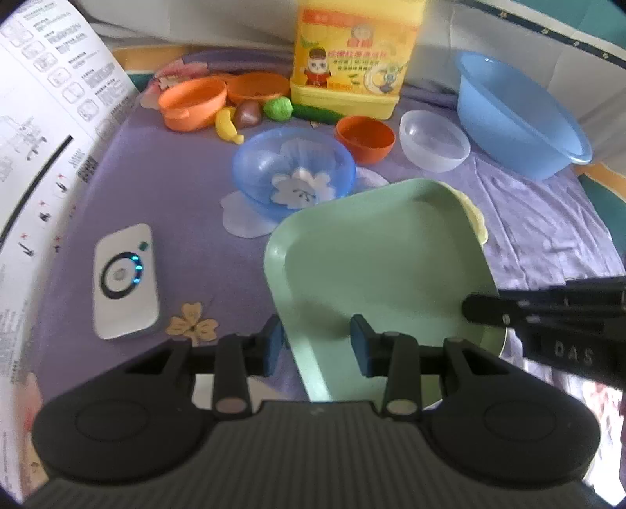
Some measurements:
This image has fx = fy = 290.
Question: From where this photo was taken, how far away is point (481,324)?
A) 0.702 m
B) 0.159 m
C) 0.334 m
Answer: B)

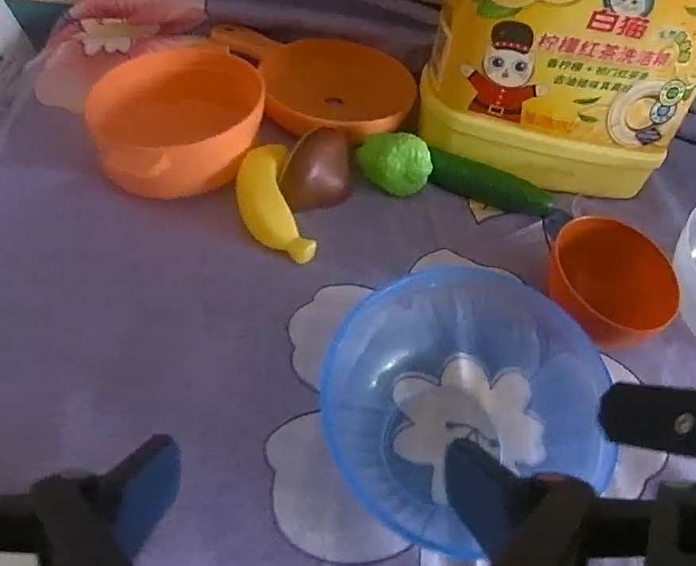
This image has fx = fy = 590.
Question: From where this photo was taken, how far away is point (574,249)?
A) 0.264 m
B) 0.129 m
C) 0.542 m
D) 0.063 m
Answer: A)

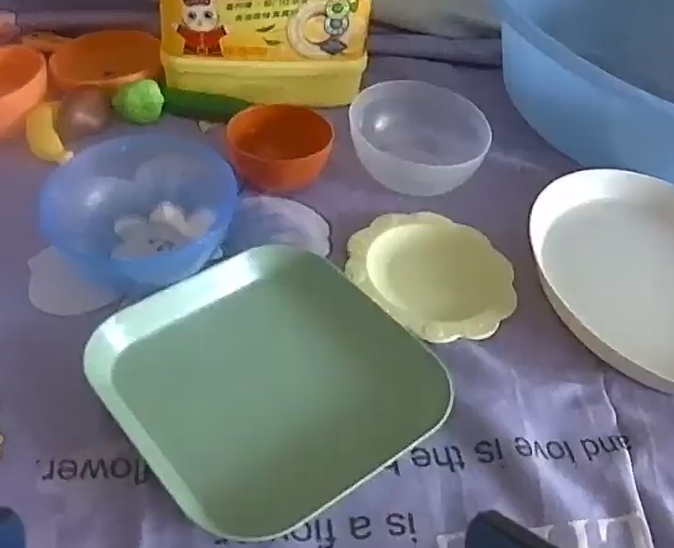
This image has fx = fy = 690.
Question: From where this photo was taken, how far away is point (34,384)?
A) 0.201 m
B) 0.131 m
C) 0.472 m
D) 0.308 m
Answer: D)

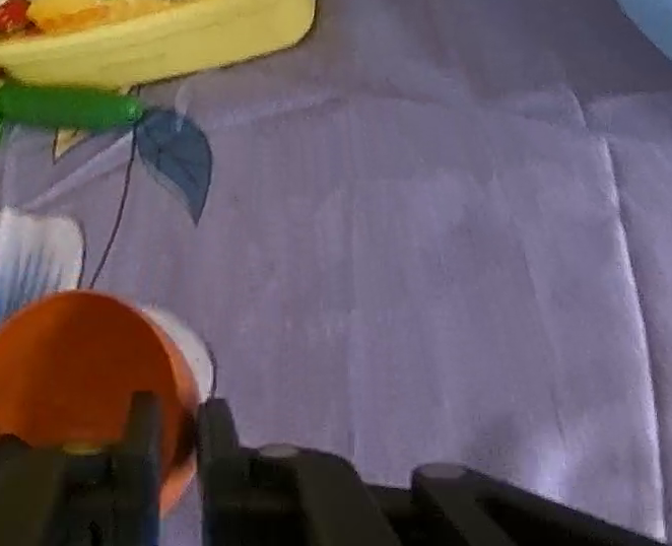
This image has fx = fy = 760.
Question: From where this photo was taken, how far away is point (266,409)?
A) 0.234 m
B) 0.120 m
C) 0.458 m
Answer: A)

